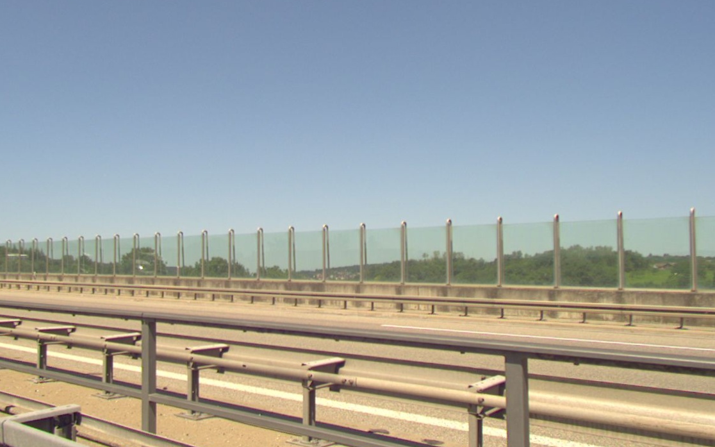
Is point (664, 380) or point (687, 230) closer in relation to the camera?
point (664, 380)

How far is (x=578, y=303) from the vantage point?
22696 millimetres

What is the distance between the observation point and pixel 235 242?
1273 inches

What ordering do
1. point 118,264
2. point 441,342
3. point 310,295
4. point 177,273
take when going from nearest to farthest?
point 441,342
point 310,295
point 177,273
point 118,264

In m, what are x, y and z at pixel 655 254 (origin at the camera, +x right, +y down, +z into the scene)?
(9.11, 0.97, 21.37)

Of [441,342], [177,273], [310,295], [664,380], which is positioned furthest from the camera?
[177,273]

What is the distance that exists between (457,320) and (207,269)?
1525cm

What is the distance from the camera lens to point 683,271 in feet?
69.8

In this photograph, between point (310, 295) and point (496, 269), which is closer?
point (496, 269)

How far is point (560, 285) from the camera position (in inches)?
916

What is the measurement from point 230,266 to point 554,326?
1648 cm

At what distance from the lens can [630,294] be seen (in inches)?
862

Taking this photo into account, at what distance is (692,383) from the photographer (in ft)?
32.2

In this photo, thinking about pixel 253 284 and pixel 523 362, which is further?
pixel 253 284

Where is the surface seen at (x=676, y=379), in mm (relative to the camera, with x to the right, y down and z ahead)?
(4624, 2241, 10121)

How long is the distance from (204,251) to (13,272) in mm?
19854

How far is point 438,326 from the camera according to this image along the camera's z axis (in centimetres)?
2191

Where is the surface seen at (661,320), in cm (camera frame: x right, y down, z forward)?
(930, 296, 2134)

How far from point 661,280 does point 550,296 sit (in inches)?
131

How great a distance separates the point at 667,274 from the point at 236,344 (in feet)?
48.6

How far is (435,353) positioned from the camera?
1291 centimetres

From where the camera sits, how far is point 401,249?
88.2 feet

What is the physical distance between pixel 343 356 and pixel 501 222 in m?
14.3
